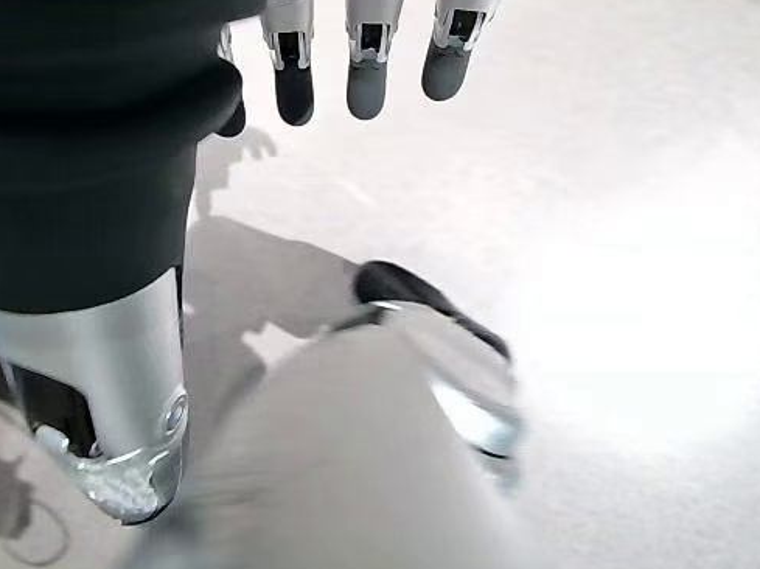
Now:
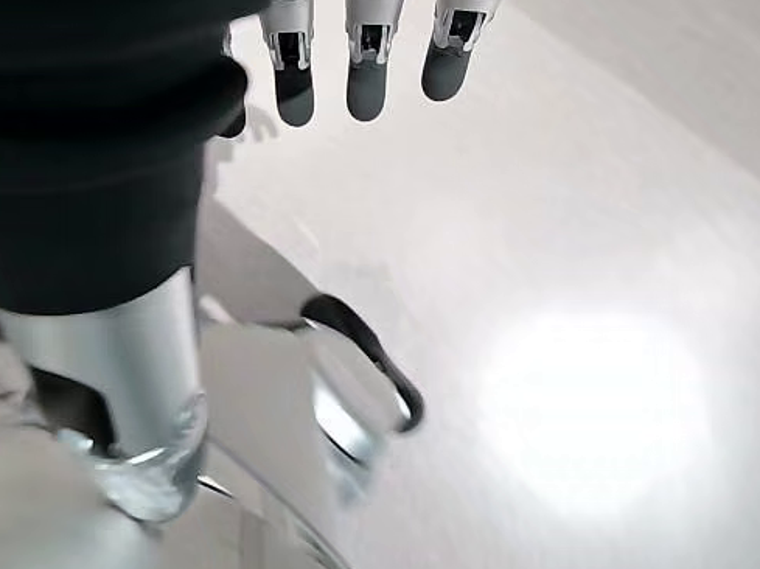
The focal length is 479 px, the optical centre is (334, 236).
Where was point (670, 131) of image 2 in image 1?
[690, 8]
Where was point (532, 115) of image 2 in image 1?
[538, 30]
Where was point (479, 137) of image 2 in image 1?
[488, 67]
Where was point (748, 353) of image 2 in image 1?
out of view
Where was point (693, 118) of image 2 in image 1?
out of view
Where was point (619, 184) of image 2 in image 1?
[649, 77]
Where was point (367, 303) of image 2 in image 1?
[414, 269]
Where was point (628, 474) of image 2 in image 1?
[734, 377]
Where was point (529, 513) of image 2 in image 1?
[638, 442]
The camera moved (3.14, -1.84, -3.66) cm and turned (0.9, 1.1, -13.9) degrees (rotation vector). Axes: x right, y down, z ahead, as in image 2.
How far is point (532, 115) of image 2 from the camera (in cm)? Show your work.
In image 1: (538, 30)
Lens distortion: small
Without the rotation = (538, 30) rotated by (-0.9, -1.1, 13.9) degrees = (568, 94)
Shift in x = 568 − 532 = 36 px
Pixels from centre = 568 − 334 = 234 px
Depth = (focal length × move right − pixels from centre × move ahead) / shift = (479 × 3.14 − 234 × (-3.66)) / 36 = (1504.06 − (-856.44)) / 36 = 2360.5 / 36 = 65.6 cm
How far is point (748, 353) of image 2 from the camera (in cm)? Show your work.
In image 1: out of view, so can't triangulate
Depth by eye ≈ 56.6 cm
